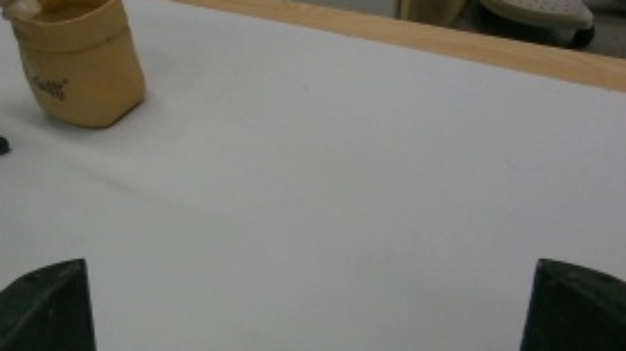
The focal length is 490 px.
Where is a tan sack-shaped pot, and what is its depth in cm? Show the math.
Pixel: (75, 43)
Edge pixels: (26, 69), (132, 40)
Size in pixels = sqrt((132 - 26)^2 + (69 - 40)^2) = 110 px
Physical size ≈ 7.5 cm
Distance from the camera = focal length * physical size / size in pixels = 490 * 7.5 / 110 = 33.4 cm
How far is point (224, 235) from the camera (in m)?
0.267
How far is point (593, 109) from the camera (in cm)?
31.8
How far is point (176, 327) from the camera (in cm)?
22.8
